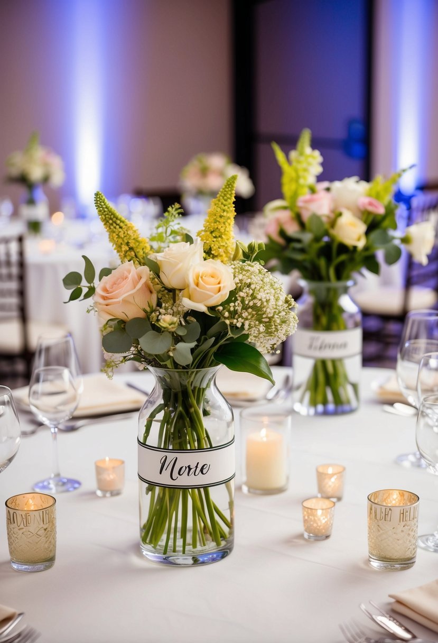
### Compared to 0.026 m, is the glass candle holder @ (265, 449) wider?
Yes

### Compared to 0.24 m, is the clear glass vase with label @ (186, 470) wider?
No

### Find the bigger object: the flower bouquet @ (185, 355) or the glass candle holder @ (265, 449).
The flower bouquet

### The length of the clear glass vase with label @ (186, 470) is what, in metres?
0.20 m

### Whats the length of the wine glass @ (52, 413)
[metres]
0.15 m

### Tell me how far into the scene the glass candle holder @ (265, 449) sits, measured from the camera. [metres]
1.38 m

